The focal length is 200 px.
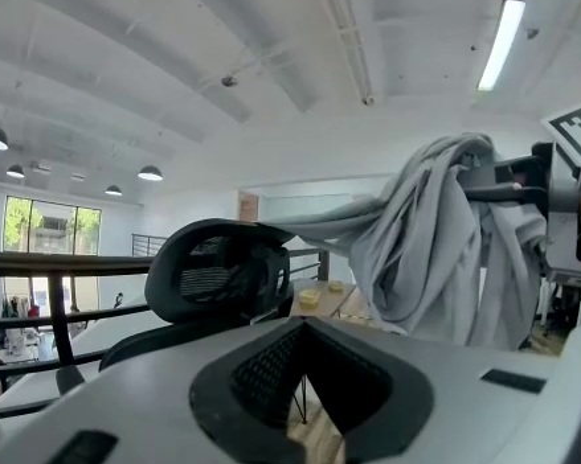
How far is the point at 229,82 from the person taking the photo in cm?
190.6

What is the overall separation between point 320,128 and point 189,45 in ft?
8.17

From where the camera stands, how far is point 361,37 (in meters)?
1.57

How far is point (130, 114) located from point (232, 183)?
2771 millimetres

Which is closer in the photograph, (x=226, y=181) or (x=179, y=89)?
(x=179, y=89)

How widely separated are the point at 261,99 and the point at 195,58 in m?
1.39

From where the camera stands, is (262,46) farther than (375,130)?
No

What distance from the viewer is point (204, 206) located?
490.3 cm

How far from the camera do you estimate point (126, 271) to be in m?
0.79

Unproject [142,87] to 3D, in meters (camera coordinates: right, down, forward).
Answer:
(-2.773, -2.576, 2.685)

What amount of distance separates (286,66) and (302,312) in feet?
10.40

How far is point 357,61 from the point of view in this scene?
1926 mm

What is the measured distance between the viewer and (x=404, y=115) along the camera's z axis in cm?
256.1

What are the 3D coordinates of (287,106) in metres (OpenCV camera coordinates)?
(-0.074, -2.405, 3.413)

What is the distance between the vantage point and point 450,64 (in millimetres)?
1644

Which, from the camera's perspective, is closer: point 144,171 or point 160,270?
point 160,270

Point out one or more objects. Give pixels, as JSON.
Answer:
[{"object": "black chair", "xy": [219, 272]}]

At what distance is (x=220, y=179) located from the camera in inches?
177.55
